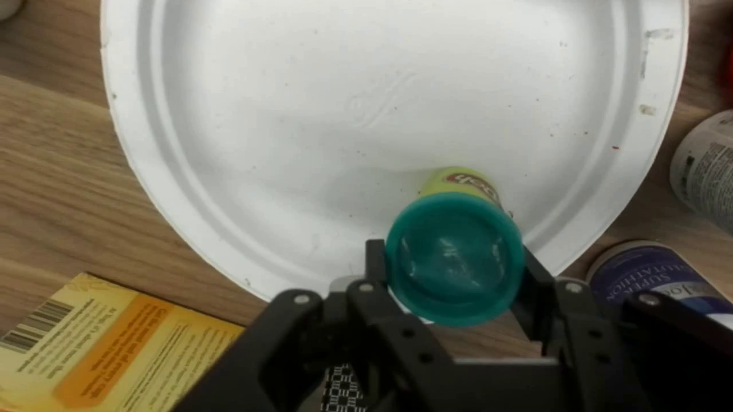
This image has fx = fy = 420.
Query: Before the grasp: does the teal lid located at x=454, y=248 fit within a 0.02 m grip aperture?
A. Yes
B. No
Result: B
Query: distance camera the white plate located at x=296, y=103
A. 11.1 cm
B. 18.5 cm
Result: B
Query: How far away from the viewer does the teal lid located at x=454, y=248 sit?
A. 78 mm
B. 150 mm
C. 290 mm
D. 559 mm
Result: B
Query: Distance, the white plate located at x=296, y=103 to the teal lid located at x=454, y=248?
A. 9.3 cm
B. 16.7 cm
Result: A
